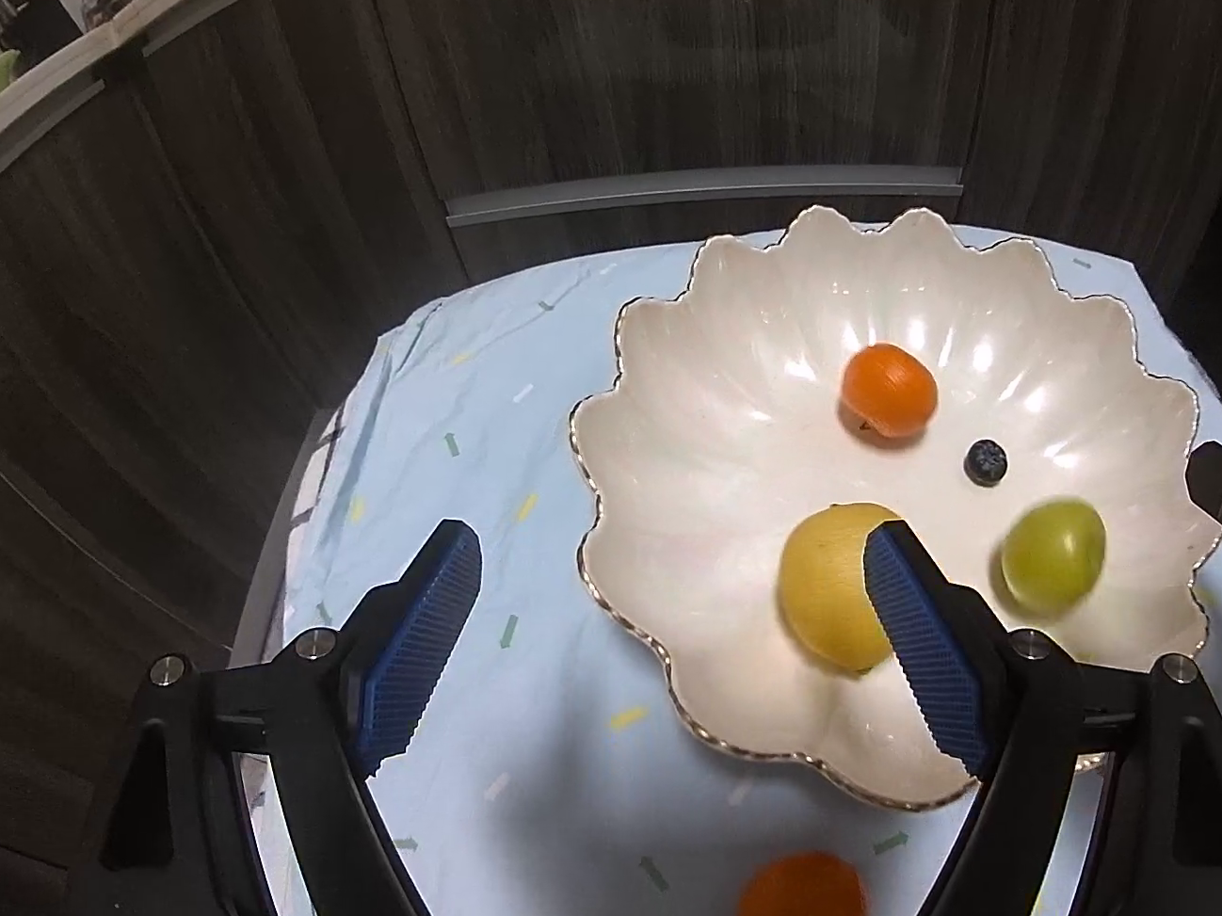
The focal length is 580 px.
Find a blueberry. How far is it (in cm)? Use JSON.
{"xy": [988, 461], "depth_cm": 23.9}
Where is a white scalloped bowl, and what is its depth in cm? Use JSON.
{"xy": [727, 393], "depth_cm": 28.0}
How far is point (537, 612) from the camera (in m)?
0.23
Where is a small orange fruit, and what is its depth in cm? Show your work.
Position in the image: (889, 391)
Endpoints: (863, 430), (912, 356)
Span in the image = sqrt((912 - 863)^2 + (430 - 356)^2) = 89 px
Physical span ≈ 4.0 cm
Depth = focal length * physical span / span in the image = 580 * 4.0 / 89 = 26.1 cm
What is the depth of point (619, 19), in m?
0.45
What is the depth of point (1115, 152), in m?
0.50
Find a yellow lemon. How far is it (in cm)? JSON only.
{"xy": [826, 596], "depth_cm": 17.6}
